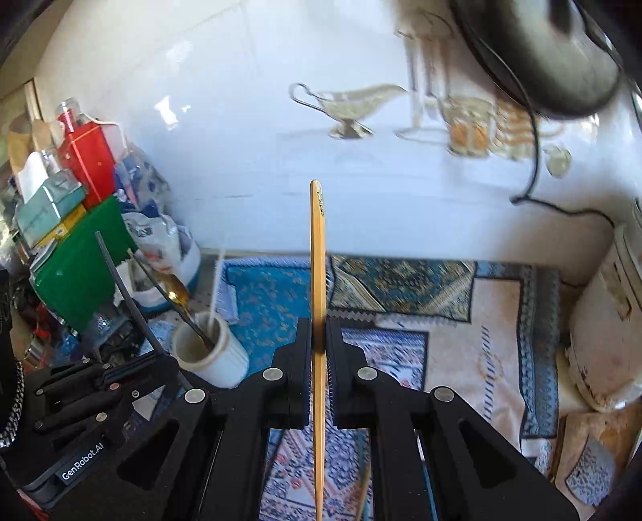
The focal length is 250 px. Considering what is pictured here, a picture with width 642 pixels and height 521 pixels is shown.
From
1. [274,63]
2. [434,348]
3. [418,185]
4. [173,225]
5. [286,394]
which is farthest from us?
[173,225]

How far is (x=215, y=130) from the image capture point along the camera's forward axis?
0.998 ft

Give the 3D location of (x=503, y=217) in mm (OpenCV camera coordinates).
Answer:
(262, -66, 265)

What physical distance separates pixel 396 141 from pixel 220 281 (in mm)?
381

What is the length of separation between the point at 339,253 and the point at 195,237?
32.0cm

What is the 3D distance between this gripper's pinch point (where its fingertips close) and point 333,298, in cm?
29.3

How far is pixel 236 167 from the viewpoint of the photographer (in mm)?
346

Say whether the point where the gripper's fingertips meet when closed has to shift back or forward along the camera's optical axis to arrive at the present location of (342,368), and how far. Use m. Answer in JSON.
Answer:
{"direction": "back", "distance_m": 0.049}

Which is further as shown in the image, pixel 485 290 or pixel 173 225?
pixel 173 225

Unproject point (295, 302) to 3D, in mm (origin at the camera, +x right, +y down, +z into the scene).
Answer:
(-33, 66, 428)

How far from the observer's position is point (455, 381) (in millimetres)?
274

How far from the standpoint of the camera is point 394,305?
387 millimetres

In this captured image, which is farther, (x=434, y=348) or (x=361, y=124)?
(x=434, y=348)

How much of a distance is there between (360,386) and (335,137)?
0.919 ft

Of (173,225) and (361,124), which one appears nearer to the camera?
(361,124)

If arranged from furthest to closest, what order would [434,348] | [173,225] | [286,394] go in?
[173,225], [434,348], [286,394]

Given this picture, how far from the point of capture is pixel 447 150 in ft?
0.78

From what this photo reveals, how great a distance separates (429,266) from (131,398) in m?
0.39

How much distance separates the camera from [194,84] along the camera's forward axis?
25.1cm

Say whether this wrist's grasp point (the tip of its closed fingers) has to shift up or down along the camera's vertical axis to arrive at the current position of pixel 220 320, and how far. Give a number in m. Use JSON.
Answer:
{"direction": "down", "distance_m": 0.039}

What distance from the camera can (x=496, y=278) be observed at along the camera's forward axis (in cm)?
32.4

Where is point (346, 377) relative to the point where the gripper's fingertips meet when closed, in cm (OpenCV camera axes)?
(1.0, 0.2, -5.3)

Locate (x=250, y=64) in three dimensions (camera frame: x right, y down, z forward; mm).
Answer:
(-77, -245, 222)

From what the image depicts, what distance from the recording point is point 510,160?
8.23 inches

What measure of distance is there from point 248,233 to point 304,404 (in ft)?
1.34

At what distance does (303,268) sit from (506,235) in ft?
1.13

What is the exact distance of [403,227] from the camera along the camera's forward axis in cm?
33.9
